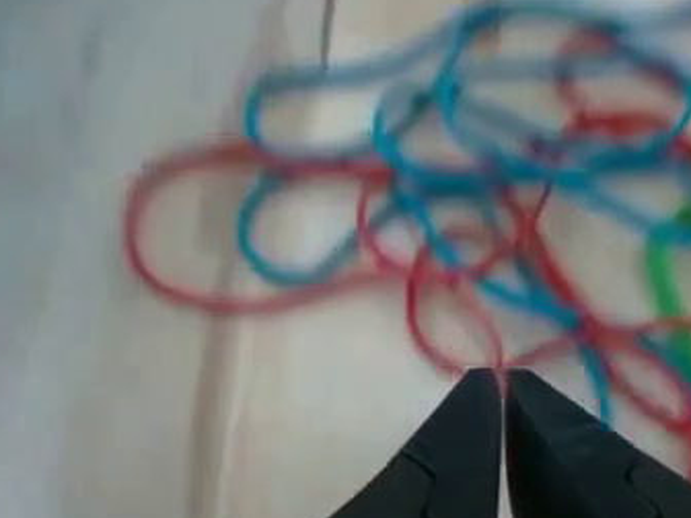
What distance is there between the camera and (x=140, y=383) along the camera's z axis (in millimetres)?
143

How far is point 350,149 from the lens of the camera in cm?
16.1

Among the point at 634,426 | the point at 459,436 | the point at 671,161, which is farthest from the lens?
the point at 671,161

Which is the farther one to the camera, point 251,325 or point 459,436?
point 251,325

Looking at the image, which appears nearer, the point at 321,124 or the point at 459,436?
the point at 459,436

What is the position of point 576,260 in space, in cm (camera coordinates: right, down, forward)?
(5.4, 0.0, 14.9)

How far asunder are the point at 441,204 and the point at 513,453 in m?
0.078

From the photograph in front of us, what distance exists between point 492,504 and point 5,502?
0.110 metres

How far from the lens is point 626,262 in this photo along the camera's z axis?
14.9 cm

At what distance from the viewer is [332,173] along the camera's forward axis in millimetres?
159

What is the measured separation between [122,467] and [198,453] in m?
0.015

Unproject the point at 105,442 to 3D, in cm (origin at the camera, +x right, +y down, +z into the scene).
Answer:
(-4.7, 3.7, 13.8)

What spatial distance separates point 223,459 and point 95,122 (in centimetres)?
8.4

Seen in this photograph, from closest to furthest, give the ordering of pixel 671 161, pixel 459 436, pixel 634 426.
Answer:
pixel 459 436 → pixel 634 426 → pixel 671 161

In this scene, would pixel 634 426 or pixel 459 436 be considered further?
pixel 634 426

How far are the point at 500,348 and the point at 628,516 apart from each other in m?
0.086

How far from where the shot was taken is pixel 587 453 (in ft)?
0.232

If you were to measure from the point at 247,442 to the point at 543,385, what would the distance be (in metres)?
0.067

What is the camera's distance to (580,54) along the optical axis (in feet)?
0.560

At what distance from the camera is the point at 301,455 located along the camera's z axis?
136 millimetres

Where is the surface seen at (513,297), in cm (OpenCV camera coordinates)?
(3.8, 0.9, 14.6)

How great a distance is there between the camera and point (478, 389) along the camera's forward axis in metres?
0.094

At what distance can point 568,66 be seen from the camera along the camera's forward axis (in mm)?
169
